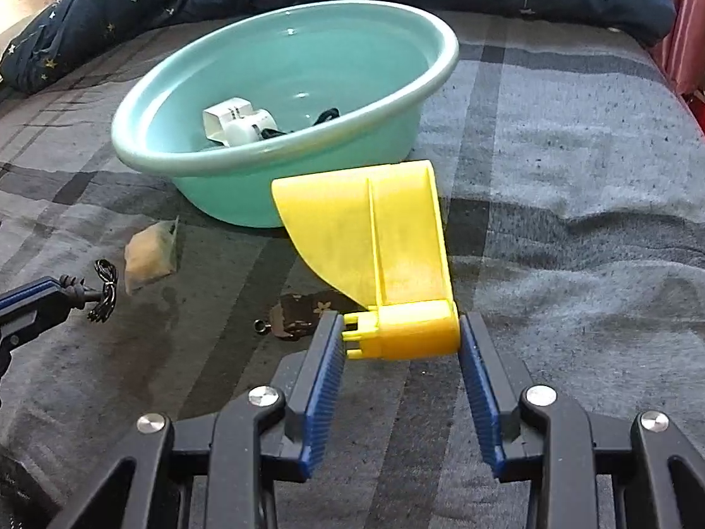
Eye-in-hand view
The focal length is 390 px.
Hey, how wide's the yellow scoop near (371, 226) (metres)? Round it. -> ~0.05 m
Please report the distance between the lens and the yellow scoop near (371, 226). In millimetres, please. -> ~135 mm
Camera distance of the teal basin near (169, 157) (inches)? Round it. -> ~7 in
